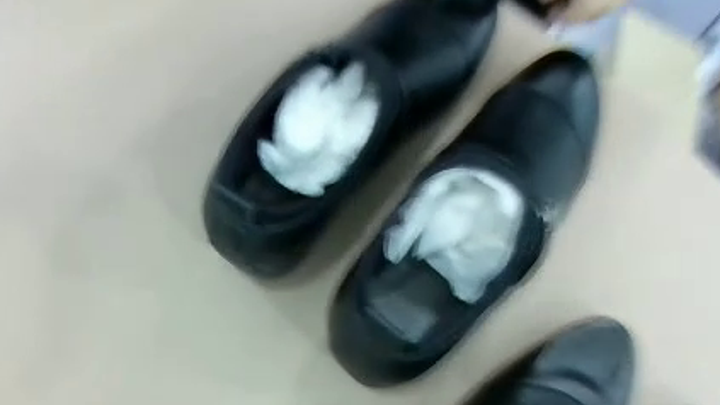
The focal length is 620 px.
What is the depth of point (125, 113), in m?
0.420
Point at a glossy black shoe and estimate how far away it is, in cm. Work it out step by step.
Location: (421, 45)
Opposite edges: (297, 62), (392, 152)
Size in pixels = sqrt((392 - 297)**2 + (152 - 62)**2) = 131 px
Real size ~ 7.4 cm
Distance from the camera = focal length * real size / size in pixels = 620 * 7.4 / 131 = 35.0 cm
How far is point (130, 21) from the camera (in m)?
0.436
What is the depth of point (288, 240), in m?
0.331
